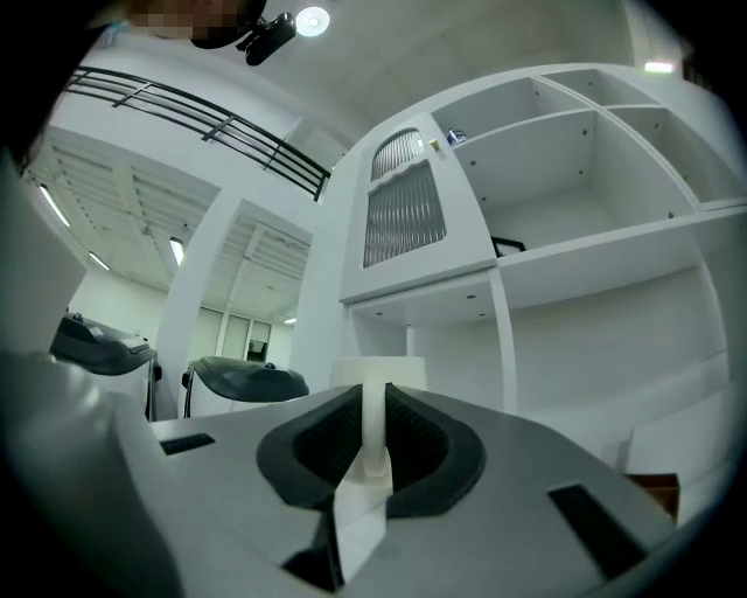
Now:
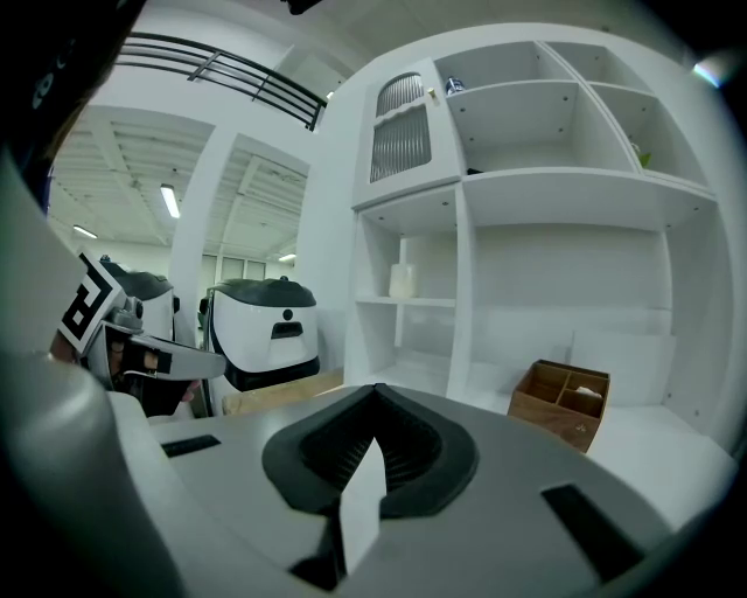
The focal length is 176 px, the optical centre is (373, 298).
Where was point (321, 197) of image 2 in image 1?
[321, 269]
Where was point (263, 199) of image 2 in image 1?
[269, 264]
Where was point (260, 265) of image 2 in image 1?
[266, 326]
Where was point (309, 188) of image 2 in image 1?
[309, 261]
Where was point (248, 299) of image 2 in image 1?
[224, 392]
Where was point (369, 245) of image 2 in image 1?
[364, 351]
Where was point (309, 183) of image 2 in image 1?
[310, 255]
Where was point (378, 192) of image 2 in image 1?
[374, 281]
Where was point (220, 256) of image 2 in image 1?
[226, 313]
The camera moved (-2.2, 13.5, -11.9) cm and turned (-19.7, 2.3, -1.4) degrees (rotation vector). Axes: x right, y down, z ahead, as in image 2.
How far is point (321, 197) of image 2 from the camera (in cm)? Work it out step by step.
Match in image 1: (321, 269)
Lens distortion: too large to triangulate
Estimated depth ≈ 124.0 cm
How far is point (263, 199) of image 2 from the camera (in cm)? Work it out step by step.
Match in image 1: (269, 264)
Lens distortion: too large to triangulate
Estimated depth ≈ 215.6 cm
